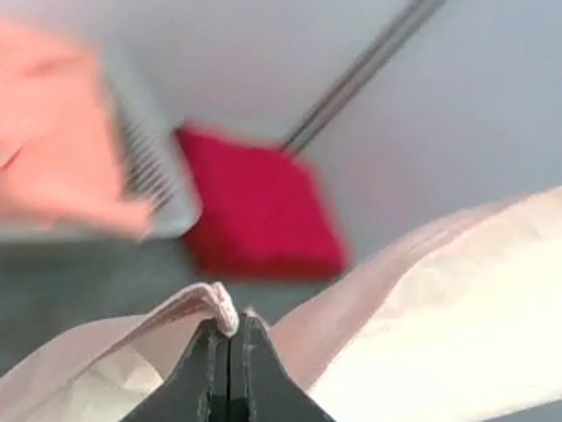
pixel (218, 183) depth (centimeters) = 95.0
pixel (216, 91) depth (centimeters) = 102.8
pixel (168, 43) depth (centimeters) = 90.5
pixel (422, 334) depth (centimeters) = 22.5
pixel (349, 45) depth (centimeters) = 106.7
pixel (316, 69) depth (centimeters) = 108.2
